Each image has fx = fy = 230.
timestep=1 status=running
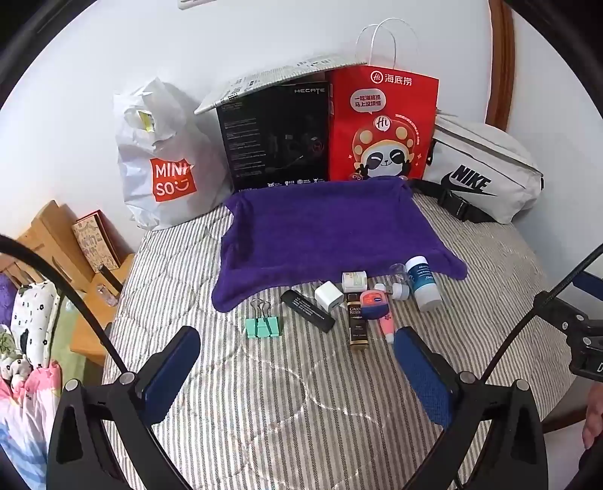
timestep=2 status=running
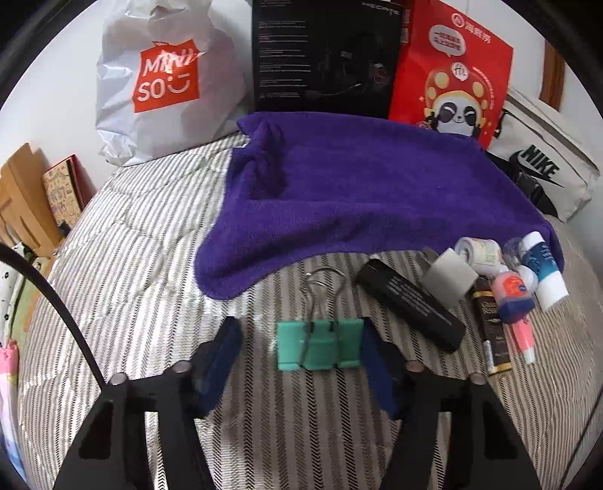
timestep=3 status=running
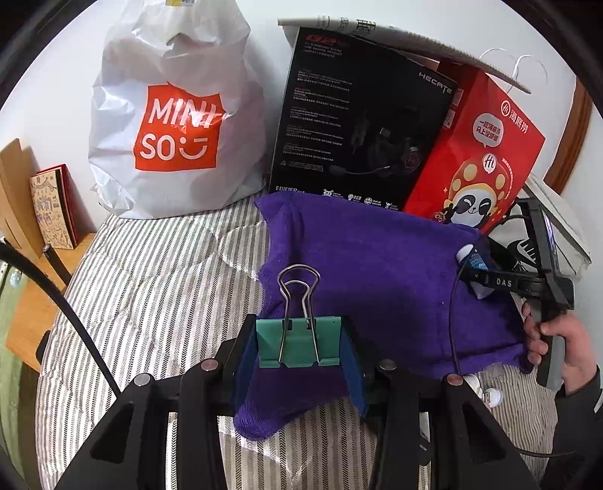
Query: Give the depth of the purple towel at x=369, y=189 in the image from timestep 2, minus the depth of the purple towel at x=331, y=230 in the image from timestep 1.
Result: -7.8 inches
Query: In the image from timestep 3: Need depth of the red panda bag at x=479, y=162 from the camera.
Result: Roughly 9.5 inches
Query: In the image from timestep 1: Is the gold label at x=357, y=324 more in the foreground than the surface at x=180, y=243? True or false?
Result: True
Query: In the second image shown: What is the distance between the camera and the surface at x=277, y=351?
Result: Roughly 4.5 inches
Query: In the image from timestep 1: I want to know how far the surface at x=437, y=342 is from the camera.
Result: Roughly 10.0 inches
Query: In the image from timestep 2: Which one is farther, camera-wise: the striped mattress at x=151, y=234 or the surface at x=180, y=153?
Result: The surface at x=180, y=153
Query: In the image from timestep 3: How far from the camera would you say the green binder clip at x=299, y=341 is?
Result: Roughly 4.2 inches
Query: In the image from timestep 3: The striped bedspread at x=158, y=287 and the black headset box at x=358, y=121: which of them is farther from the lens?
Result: The black headset box
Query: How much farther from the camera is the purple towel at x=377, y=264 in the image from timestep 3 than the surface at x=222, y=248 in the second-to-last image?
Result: 5.2 inches
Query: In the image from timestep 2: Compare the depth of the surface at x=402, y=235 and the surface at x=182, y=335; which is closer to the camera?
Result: The surface at x=182, y=335
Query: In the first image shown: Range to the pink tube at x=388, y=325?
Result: Roughly 10.7 inches
